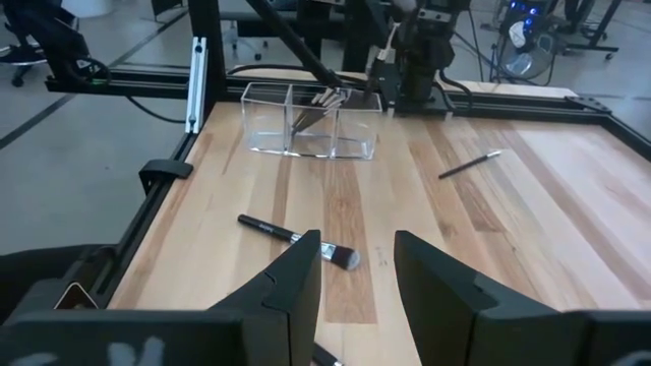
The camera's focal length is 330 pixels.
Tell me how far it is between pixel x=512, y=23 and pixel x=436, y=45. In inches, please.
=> roughly 125 in
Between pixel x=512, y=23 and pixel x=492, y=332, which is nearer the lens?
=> pixel x=492, y=332
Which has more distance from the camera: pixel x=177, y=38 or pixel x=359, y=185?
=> pixel x=177, y=38
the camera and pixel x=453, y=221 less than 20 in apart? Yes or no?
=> yes
